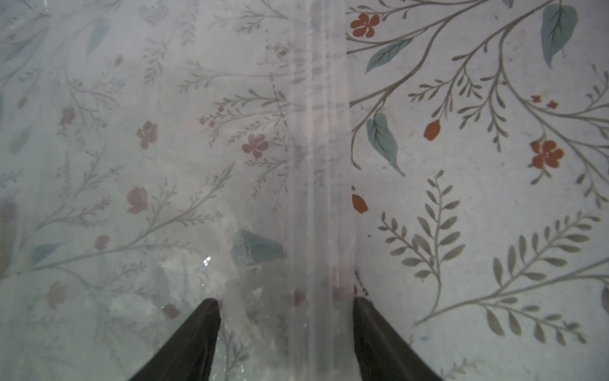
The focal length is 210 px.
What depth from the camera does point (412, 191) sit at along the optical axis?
9.9 cm

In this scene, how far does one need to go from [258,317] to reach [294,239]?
0.132ft

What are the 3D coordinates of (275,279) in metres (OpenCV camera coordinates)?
(-0.007, 0.043, 0.107)

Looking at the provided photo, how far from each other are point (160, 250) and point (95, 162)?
7.5cm

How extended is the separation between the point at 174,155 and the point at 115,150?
45 mm

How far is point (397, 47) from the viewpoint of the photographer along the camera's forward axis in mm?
111

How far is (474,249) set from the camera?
0.297 feet

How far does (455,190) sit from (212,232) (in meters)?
0.120

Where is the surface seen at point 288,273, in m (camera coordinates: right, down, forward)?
(-0.001, 0.040, 0.106)

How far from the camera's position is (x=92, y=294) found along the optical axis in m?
0.124

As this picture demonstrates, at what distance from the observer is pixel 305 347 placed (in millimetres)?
100

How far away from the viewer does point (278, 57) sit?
12.5 cm

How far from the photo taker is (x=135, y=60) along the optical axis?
145 mm

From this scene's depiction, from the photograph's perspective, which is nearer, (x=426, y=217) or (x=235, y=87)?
(x=426, y=217)

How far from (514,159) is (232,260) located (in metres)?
0.138

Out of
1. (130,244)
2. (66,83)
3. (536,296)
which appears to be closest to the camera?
(536,296)

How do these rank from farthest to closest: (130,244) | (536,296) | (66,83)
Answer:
(66,83)
(130,244)
(536,296)

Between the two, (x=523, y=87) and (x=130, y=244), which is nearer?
(x=523, y=87)

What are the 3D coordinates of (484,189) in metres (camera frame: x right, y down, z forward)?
(0.086, 0.000, 0.093)

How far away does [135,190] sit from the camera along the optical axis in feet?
0.424

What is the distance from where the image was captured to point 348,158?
0.107m

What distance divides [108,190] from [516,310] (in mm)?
214

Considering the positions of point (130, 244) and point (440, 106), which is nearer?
point (440, 106)
